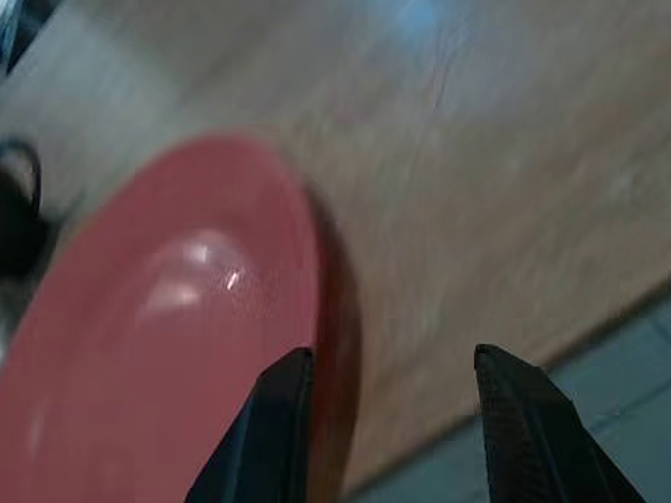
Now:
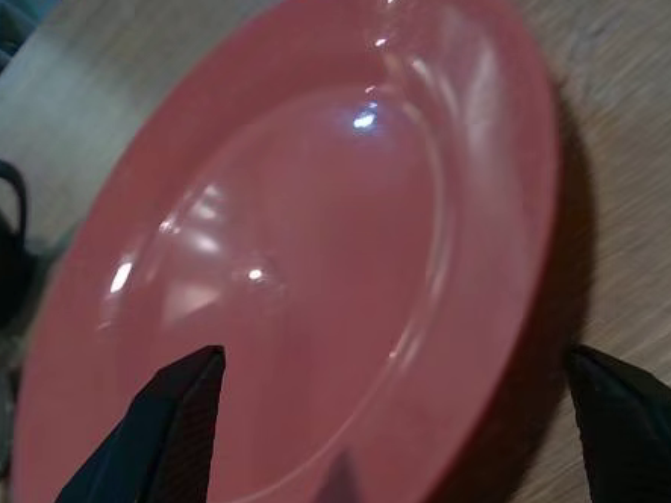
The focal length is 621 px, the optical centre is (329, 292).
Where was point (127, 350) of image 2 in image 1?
[111, 298]
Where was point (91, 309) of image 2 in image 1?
[86, 265]
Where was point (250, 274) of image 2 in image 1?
moved
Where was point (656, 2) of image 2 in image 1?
[474, 44]
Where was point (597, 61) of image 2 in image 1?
[434, 86]
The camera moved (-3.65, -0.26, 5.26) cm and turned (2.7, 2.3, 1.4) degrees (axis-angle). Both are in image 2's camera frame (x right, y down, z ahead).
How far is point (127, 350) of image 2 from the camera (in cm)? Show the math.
Same point in image 1: (111, 298)
Lens distortion: small
Without the rotation = (111, 298) rotated by (-2.7, -2.3, -1.4) degrees = (83, 333)
Parallax in x = 83 - 127 = -44 px
Pixels from centre = 83 - 329 = -246 px
Depth = (focal length * move right - pixels from centre * move ahead) / parallax = (621 * (-3.65) - (-246) * 5.26) / (-44) = (-2266.65 - (-1293.96)) / (-44) = -972.69 / (-44) = 22.1 cm
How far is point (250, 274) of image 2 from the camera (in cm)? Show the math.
Same point in image 1: it moved, so can't triangulate
Depth ~ 18.7 cm
